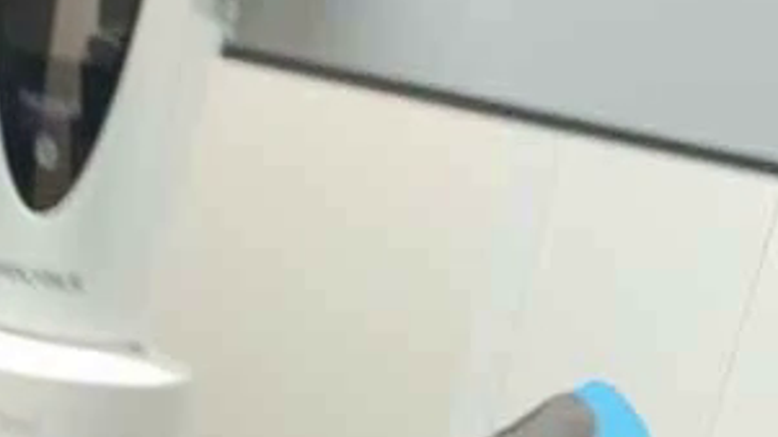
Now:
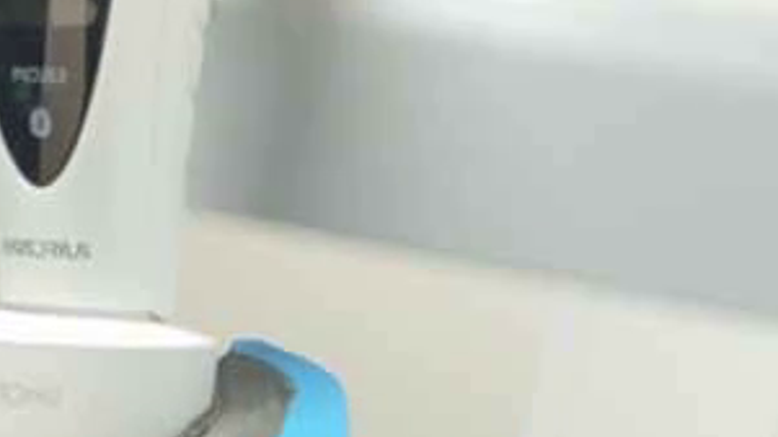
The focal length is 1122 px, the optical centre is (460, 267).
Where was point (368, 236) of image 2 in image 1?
[359, 69]
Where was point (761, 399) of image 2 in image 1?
[724, 311]
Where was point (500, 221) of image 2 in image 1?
[502, 55]
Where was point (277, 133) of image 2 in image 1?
out of view
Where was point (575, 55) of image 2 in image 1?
out of view
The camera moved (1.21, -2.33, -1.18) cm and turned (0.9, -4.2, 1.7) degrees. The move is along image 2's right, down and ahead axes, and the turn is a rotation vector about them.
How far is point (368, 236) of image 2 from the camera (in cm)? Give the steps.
Match in image 1: (359, 69)
Lens distortion: small
With the camera's turn undone = (359, 69) rotated by (-0.9, 4.2, -1.7) degrees = (436, 90)
Shift in y = 90 - 236 = -146 px
Pixels from centre = 90 - 267 = -177 px
Depth = (focal length × move down - pixels from centre × move ahead) / shift = (1122 × (-2.33) - (-177) × (-1.18)) / (-146) = (-2614.26 - 208.86) / (-146) = -2823.12 / (-146) = 19.3 cm
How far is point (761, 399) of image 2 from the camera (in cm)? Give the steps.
Match in image 1: (724, 311)
Lens distortion: small
With the camera's turn undone = (724, 311) rotated by (-0.9, 4.2, -1.7) degrees = (814, 320)
Shift in y = 320 - 399 = -79 px
Pixels from centre = 320 - 267 = 53 px
Depth = (focal length × move down - pixels from centre × move ahead) / shift = (1122 × (-2.33) - 53 × (-1.18)) / (-79) = (-2614.26 - (-62.54)) / (-79) = -2551.72 / (-79) = 32.3 cm
